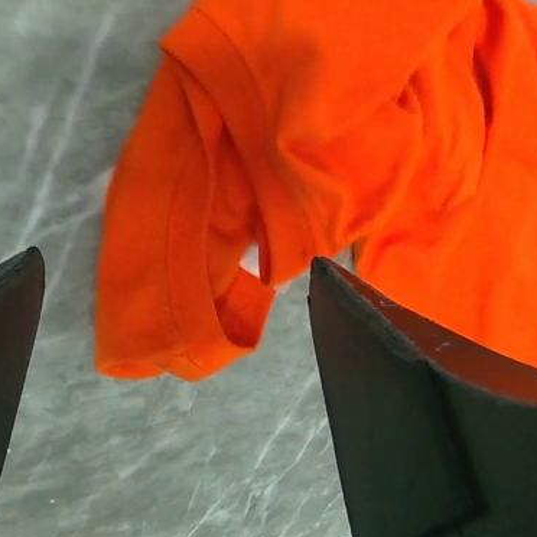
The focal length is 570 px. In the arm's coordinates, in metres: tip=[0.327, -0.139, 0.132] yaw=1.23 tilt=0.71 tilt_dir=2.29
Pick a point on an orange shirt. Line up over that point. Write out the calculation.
Orange shirt: pixel (178, 269)
Where the gripper would land: (81, 170)
Offset right in the image ≈ 0.033 m
Offset up in the image ≈ -0.039 m
Image right, in the arm's axes = (cos(yaw), sin(yaw)) = (cos(1.23), sin(1.23)) = (0.334, 0.942)
Image up, in the arm's axes = (-sin(yaw), cos(yaw)) = (-0.942, 0.334)
Move = offset right · image right + offset up · image up = 0.033 · (0.334, 0.942) + (-0.039) · (-0.942, 0.334) = (0.048, 0.018) m
New position = tip + move = (0.327, -0.139) + (0.048, 0.018) = (0.375, -0.121) m
Length of the move = √(0.048² + 0.018²) = 0.051 m
Lined up before moving (within 0.02 m)? 0.051 ≥ 0.02, so no
